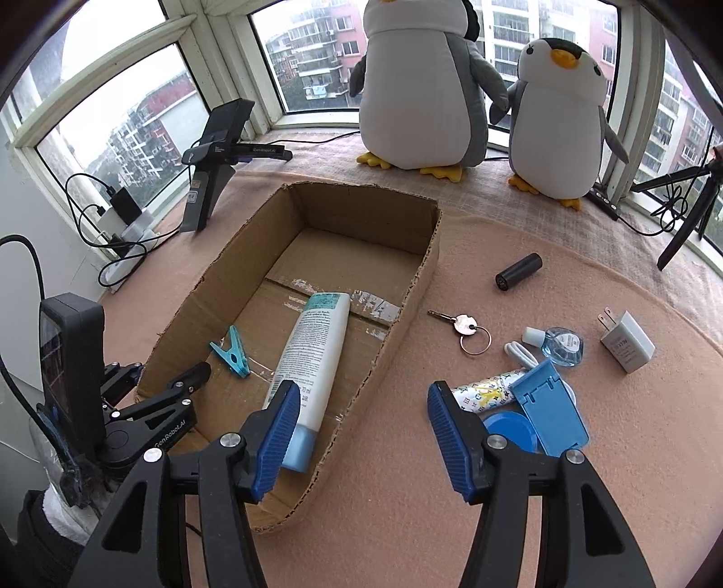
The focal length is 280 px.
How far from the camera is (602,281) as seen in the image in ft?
0.679

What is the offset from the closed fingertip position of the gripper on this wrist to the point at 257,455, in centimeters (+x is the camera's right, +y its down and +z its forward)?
(-3.1, 0.4, -6.1)

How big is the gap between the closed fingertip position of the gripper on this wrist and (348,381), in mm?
82

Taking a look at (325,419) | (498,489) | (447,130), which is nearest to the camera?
(498,489)

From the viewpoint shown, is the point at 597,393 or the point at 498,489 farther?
the point at 597,393

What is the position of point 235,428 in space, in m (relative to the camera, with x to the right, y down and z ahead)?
(-0.105, 0.095, 0.201)

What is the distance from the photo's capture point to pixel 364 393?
0.151 m

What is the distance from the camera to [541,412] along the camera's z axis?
0.157m

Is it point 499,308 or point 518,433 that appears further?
point 499,308

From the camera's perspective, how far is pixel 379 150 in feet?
1.071

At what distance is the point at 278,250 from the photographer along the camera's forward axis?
10.88 inches

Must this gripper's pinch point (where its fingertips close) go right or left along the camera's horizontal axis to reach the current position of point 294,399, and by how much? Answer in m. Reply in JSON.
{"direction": "left", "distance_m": 0.028}

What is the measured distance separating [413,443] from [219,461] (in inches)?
5.84

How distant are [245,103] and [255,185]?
140mm

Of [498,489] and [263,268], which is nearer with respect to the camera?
[498,489]

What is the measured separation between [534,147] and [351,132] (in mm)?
324

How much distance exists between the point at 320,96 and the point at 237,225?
1.131 ft

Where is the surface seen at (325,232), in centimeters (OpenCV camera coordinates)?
(-4.0, -8.6, 28.9)

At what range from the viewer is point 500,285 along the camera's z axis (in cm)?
22.3

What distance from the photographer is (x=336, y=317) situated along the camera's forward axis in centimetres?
20.9

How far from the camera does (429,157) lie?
302 millimetres

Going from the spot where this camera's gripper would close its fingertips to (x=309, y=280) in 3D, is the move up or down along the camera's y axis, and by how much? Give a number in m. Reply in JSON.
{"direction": "up", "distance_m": 0.067}

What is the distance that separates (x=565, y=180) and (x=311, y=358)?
33.2 centimetres

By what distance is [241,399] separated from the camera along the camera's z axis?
213 millimetres

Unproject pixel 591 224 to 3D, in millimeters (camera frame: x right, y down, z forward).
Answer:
(283, -110, 246)

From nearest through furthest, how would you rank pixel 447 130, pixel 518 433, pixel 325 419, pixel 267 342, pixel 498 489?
pixel 498 489
pixel 518 433
pixel 325 419
pixel 267 342
pixel 447 130

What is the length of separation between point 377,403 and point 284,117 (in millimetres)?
625
